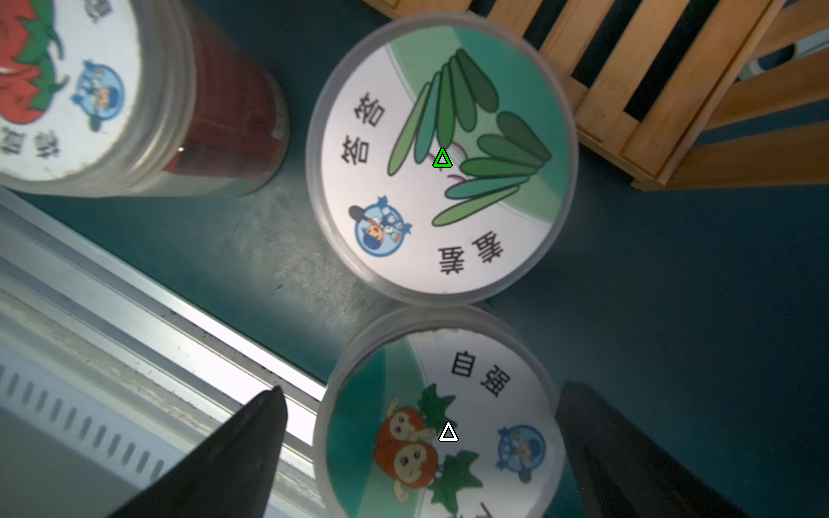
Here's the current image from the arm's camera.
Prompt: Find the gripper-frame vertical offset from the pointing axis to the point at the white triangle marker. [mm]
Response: Down 3 millimetres.

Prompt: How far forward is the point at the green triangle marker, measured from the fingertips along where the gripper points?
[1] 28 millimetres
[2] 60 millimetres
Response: 1

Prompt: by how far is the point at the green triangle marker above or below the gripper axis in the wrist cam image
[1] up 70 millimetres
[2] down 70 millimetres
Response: 1

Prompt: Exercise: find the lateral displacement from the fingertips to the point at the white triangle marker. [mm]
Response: Right 10 millimetres.

